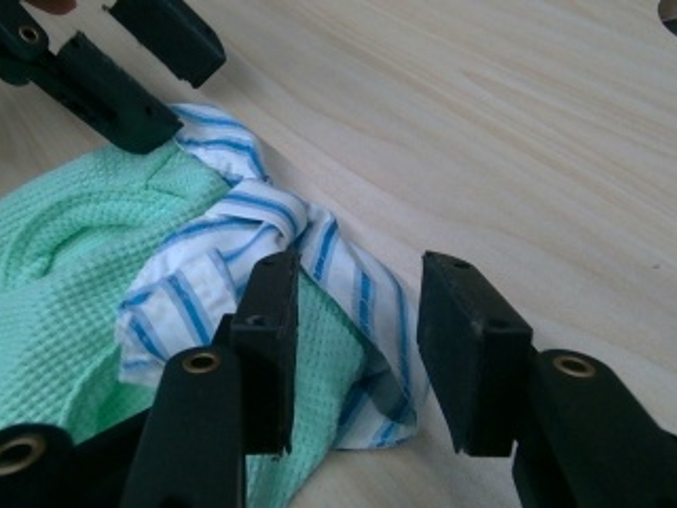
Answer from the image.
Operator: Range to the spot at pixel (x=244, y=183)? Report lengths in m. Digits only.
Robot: 0.144
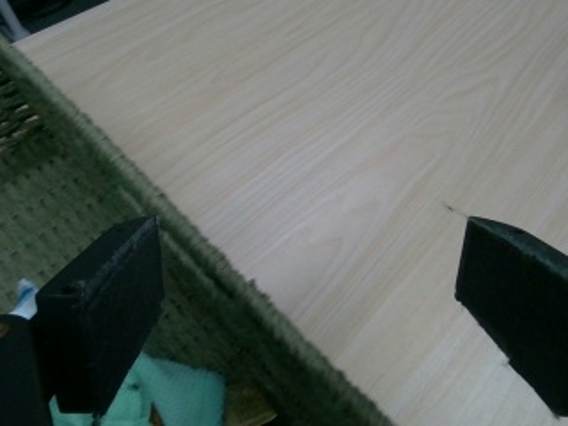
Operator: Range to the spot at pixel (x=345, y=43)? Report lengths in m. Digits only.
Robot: 0.386
